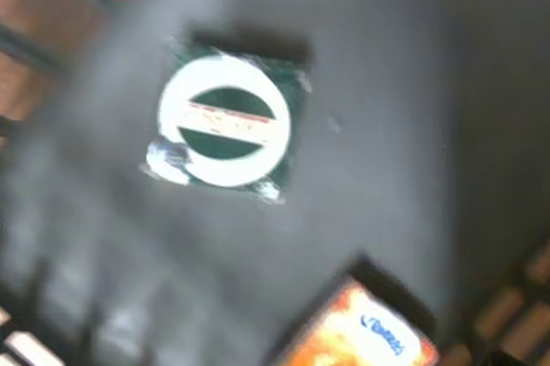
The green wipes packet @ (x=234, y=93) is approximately 6.3 centimeters in width.
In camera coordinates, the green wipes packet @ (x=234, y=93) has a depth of 24.2 centimeters.
